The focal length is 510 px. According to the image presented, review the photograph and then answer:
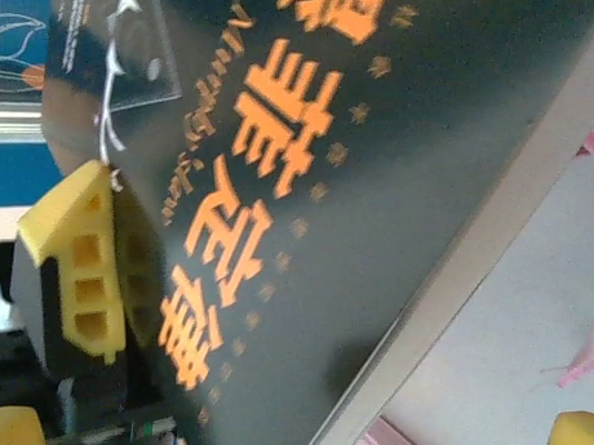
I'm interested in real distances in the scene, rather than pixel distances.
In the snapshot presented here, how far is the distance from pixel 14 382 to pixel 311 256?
0.14 metres

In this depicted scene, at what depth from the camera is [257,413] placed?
0.11m

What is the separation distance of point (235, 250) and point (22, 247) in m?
0.09

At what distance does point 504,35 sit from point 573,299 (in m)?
0.19

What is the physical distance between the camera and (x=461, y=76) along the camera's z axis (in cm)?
7.4

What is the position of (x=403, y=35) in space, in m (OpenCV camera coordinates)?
(0.017, -0.029, 0.082)

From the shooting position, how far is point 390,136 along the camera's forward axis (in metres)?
0.08

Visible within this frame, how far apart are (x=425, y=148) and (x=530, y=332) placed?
0.20 meters

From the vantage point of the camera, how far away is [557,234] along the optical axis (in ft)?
0.76

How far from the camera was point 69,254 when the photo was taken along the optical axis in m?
0.16

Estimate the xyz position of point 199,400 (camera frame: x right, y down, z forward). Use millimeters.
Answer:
(-25, 47, 129)

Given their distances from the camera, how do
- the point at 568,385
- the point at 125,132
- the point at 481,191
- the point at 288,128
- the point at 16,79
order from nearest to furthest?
the point at 481,191, the point at 288,128, the point at 125,132, the point at 568,385, the point at 16,79

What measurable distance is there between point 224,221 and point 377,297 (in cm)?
4.8

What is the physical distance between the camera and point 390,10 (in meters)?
0.08

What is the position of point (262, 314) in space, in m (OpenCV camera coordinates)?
(-0.007, 0.020, 0.108)

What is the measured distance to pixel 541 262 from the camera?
0.783ft

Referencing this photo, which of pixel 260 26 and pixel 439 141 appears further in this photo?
pixel 260 26

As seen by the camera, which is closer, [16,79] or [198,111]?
[198,111]

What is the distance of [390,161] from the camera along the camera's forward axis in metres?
0.08

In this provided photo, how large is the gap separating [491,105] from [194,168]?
0.259 feet

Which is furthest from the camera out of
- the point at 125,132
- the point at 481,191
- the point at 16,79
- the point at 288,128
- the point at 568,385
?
the point at 16,79

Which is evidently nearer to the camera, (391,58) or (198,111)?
(391,58)

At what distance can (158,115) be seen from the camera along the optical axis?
0.14 meters
